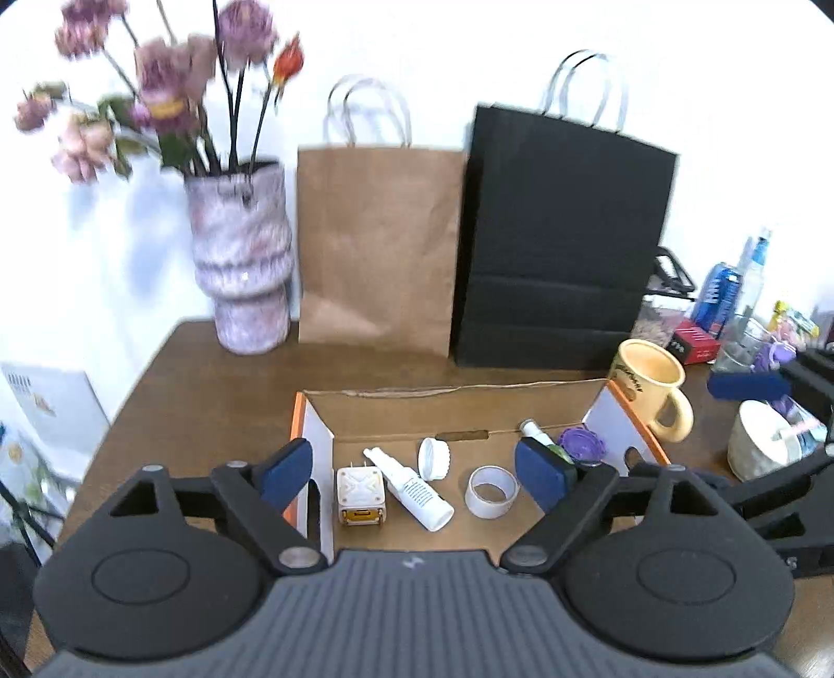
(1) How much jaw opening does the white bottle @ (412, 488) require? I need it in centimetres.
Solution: 2.8 centimetres
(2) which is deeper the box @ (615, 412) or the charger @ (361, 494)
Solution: the box
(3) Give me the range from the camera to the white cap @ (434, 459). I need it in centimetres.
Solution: 33.3 centimetres
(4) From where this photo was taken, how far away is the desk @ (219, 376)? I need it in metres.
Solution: 0.451 metres
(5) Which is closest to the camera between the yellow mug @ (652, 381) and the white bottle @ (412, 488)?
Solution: the white bottle
